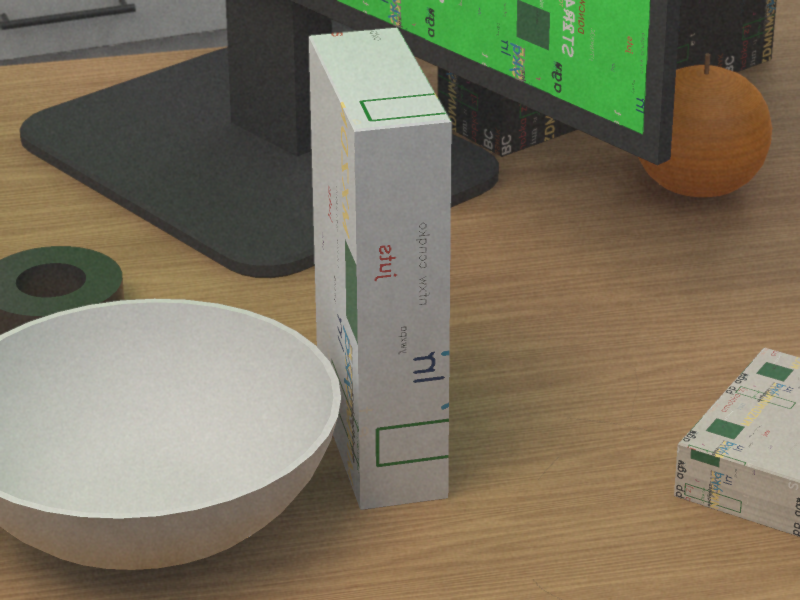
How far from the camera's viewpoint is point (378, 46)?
87.8 cm

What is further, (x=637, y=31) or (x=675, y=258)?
(x=675, y=258)

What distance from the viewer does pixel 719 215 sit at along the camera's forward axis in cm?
111.6

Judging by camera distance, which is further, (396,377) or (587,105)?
(587,105)

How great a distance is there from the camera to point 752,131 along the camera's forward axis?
1.099m

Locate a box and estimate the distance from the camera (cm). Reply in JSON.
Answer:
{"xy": [383, 261], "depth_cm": 84.3}

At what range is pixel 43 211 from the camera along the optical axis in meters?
1.122

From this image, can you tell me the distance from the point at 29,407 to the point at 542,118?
37.3 centimetres

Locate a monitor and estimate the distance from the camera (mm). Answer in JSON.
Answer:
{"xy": [256, 123], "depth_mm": 1170}

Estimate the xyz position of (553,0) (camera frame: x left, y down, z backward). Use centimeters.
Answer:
(-6.5, -12.7, -95.1)

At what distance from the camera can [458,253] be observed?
3.554ft

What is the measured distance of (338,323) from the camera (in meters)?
0.898

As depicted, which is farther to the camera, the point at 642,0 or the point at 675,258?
the point at 675,258

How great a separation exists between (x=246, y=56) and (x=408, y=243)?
341 millimetres

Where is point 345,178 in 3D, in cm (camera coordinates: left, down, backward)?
(2.1, -4.6, -84.4)

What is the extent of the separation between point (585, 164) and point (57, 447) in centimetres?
36.6

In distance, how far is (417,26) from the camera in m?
1.026

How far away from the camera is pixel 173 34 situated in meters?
2.882

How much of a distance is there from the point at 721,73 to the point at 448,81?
0.154 meters
